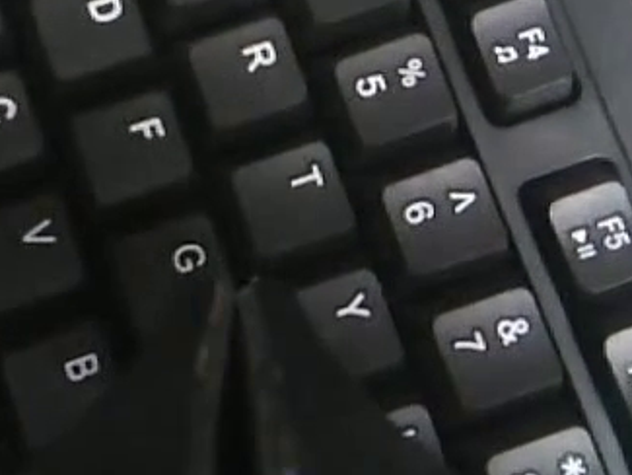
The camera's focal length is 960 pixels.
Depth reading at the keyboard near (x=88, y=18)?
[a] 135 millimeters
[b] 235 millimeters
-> a
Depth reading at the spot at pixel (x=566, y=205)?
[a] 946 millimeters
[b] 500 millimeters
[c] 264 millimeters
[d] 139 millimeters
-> d
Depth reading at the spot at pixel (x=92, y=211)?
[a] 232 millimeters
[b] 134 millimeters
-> b
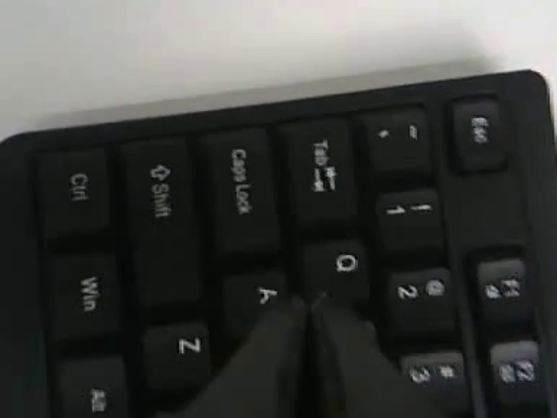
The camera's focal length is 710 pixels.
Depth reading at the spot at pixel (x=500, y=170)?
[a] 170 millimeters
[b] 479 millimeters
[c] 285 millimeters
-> a
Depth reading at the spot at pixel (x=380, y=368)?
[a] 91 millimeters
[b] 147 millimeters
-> a
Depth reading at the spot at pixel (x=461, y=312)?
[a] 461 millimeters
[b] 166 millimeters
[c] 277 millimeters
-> b
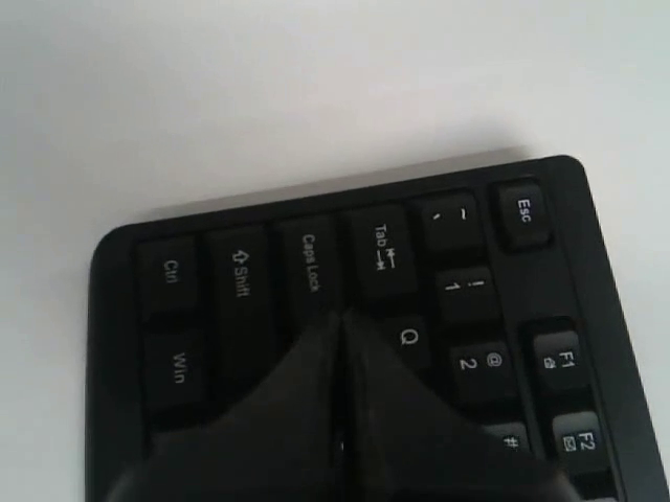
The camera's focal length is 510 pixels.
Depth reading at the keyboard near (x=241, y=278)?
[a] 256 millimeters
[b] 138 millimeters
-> b
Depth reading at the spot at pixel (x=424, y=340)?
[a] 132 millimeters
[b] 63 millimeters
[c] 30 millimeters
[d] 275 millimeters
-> a
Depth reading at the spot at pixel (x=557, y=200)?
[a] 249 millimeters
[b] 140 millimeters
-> b
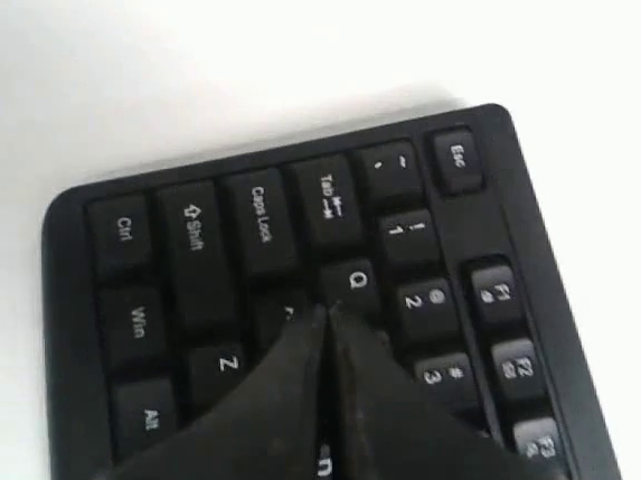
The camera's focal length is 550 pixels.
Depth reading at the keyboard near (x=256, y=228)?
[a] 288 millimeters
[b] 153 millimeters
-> b
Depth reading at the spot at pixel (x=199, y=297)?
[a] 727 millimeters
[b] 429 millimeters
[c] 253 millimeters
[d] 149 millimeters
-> d
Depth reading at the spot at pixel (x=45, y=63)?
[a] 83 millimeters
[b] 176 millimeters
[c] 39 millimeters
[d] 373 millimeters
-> b
